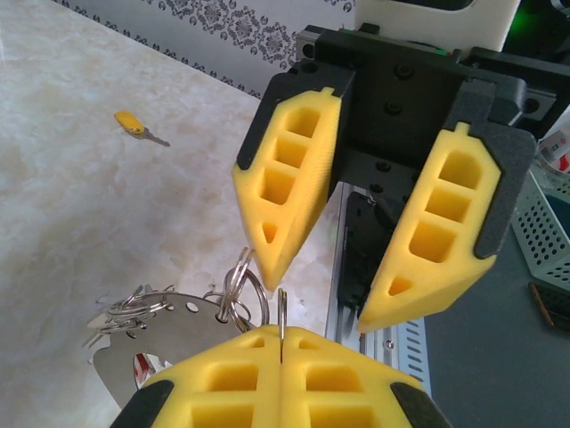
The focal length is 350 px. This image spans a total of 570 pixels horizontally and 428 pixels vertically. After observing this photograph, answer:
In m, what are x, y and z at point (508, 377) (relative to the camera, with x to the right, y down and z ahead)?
(0.282, 0.197, 0.424)

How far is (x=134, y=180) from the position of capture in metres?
0.406

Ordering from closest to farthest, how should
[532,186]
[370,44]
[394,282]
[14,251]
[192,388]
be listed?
[192,388] → [394,282] → [370,44] → [14,251] → [532,186]

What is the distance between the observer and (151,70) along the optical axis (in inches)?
21.96

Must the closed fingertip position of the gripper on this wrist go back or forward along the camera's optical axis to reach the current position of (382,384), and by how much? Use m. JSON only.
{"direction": "back", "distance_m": 0.030}

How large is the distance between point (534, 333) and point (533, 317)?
0.101 ft

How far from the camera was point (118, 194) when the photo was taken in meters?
0.385

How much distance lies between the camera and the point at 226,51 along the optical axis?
65.0 centimetres

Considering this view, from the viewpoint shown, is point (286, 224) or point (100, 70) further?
point (100, 70)

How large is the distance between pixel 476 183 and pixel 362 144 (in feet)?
0.194

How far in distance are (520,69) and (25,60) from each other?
56.9cm

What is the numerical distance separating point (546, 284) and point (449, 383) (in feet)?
1.045

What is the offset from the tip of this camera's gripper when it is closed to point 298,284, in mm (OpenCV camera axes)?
(22, 43, 305)

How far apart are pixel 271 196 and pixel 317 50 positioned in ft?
0.190

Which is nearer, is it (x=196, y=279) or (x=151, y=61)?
(x=196, y=279)

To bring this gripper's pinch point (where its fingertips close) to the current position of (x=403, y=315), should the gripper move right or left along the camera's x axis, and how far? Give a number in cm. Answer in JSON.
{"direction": "right", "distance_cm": 3.4}

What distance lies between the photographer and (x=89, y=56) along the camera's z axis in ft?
1.711

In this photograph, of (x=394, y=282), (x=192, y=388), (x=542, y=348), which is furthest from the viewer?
(x=542, y=348)

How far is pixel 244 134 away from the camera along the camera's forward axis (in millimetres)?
541

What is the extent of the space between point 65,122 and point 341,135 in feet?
1.351

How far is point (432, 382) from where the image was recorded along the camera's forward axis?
381 mm

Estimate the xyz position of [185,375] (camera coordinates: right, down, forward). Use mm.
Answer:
(-18, 30, 67)

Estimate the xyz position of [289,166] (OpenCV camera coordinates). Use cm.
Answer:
(0.3, -1.6, 11.1)

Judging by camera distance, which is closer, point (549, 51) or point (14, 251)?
point (549, 51)

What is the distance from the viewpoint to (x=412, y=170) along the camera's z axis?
14.6 cm

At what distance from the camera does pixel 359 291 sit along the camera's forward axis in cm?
41.6

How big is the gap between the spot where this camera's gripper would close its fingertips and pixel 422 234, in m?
0.050
